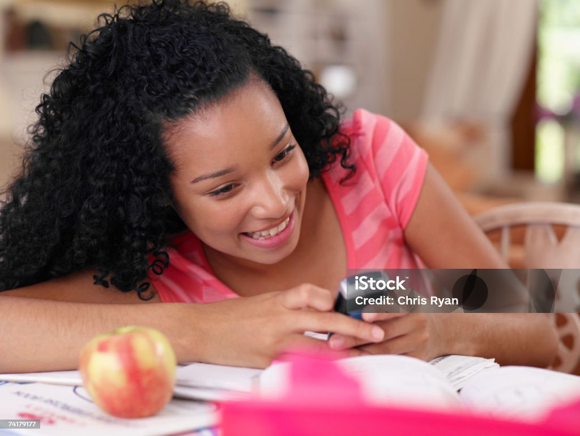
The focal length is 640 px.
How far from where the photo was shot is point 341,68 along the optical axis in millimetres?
5289

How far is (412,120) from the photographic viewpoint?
5.91 metres

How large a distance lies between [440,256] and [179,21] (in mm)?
576

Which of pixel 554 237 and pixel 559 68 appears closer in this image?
pixel 554 237

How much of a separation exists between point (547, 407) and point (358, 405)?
205mm

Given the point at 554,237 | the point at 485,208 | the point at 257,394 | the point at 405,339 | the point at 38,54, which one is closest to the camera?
the point at 257,394

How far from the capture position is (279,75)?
103 cm

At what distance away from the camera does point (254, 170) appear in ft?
2.87

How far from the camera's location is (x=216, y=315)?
33.2 inches

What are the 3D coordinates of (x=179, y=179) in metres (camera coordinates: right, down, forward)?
(-0.16, -0.06, 0.93)

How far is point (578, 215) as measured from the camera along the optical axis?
3.89 feet

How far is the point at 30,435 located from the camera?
619 mm

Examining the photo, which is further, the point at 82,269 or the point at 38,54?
the point at 38,54

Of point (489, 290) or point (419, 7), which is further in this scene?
point (419, 7)

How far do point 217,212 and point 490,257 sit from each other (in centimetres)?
48

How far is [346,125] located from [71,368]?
656mm

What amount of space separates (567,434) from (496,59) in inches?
201

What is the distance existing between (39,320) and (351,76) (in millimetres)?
4769

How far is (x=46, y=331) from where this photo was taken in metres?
0.85

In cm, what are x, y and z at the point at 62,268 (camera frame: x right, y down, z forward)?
(-36, 8, 99)

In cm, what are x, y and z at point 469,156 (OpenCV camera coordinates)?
(133, -45, 470)

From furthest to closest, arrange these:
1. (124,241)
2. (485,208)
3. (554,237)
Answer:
1. (485,208)
2. (554,237)
3. (124,241)

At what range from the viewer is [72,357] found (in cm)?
83
